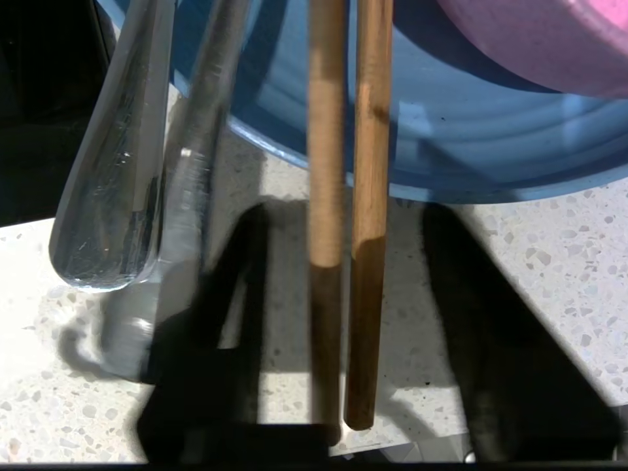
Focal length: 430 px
[INFO] point <609, 337> camera range: 138mm.
[INFO] point <266, 51> camera range: 114mm.
[INFO] point <479, 99> camera range: 119mm.
[INFO] point <84, 93> camera range: 118mm.
[INFO] point <61, 89> camera range: 117mm.
[INFO] point <575, 277> camera range: 133mm.
